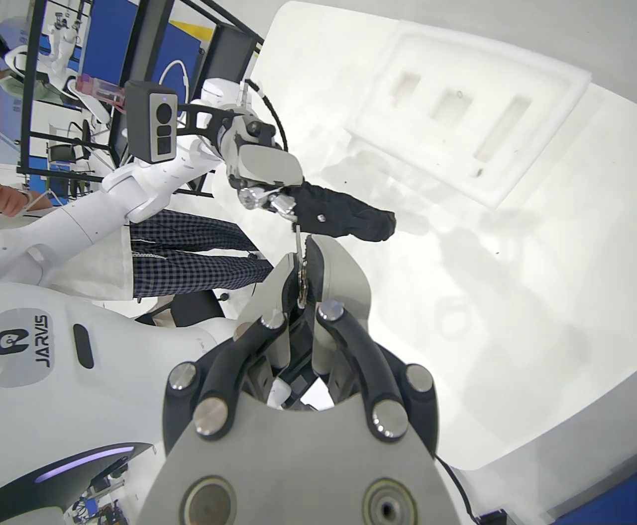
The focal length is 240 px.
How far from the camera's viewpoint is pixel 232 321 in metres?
0.616

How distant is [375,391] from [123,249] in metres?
0.954

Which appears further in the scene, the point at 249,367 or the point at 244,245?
the point at 244,245

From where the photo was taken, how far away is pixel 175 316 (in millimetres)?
1347

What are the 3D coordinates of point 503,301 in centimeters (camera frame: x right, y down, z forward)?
(29.8, 7.7, 35.8)

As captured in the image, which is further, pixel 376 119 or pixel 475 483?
pixel 475 483

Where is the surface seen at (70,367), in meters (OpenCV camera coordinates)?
(-0.275, 0.132, 0.249)

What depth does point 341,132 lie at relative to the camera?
1.695 ft

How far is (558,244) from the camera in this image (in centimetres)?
31.5

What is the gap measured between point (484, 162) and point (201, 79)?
133.0 centimetres

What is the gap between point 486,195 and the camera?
338 millimetres

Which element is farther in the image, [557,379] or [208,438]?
[557,379]

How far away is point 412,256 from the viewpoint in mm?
441

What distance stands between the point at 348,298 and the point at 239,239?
1168 mm

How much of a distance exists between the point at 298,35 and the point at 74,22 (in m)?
2.340

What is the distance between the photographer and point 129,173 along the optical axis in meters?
0.424

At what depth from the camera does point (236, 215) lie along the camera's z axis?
746 millimetres

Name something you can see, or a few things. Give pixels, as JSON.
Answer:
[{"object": "small silver key", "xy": [298, 237]}]
